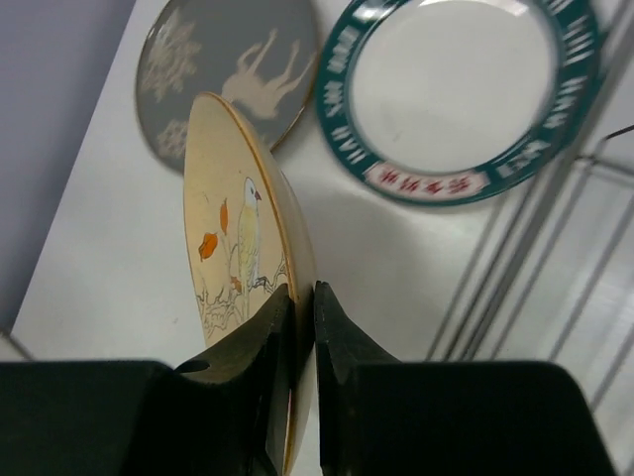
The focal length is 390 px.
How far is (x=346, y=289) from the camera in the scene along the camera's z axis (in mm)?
319

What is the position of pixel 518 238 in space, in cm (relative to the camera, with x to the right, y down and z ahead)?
(13.8, -0.2, 27.0)

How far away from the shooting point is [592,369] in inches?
9.66

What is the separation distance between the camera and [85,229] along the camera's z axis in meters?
0.452

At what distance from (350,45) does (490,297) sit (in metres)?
0.228

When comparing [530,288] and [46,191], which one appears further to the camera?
[46,191]

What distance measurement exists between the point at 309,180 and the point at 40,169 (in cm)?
35.6

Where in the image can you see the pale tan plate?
(230, 233)

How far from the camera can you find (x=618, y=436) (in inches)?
9.34

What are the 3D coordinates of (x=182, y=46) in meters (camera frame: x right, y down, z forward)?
(-0.140, -0.200, 0.400)

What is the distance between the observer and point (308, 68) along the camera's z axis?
33.1cm

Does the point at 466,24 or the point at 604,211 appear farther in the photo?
the point at 466,24

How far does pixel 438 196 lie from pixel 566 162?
0.086 metres

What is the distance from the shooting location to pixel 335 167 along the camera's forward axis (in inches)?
13.03

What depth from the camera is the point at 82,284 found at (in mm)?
447

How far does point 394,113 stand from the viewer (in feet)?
1.016

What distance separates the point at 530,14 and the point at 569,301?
0.658ft

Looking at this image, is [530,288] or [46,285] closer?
[530,288]
